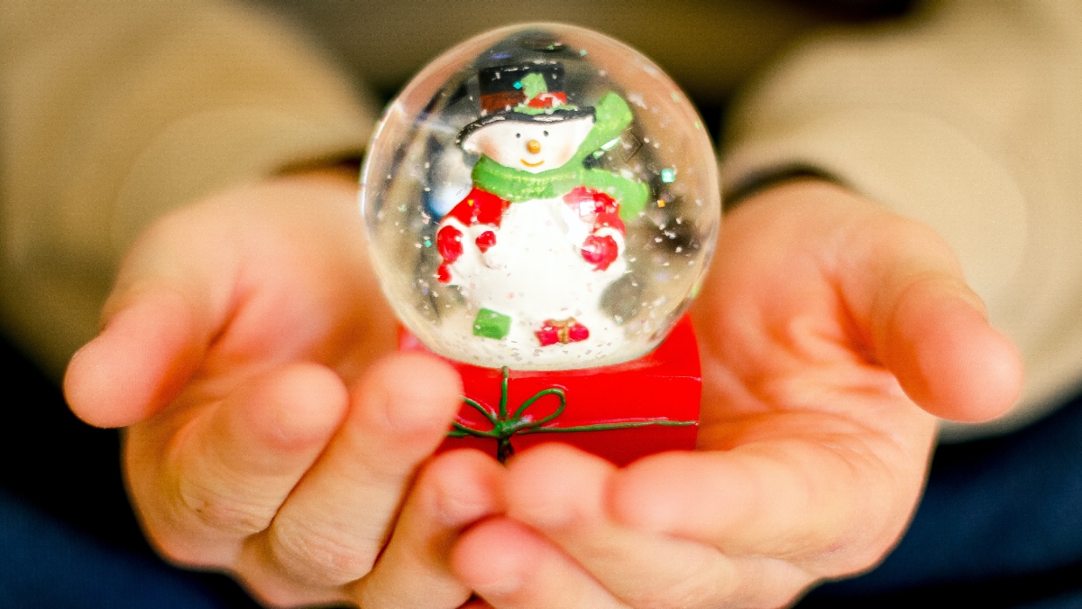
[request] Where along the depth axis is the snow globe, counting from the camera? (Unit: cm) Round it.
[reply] 15
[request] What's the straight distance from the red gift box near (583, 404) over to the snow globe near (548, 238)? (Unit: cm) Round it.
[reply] 2
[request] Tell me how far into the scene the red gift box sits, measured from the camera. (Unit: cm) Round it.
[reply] 16
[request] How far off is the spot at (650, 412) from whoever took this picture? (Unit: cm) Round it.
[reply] 16
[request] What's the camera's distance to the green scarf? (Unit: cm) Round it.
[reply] 15
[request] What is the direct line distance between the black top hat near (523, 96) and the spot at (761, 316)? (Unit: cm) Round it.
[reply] 5
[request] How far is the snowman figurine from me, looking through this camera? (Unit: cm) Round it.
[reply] 15
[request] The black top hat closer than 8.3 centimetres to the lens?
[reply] Nope
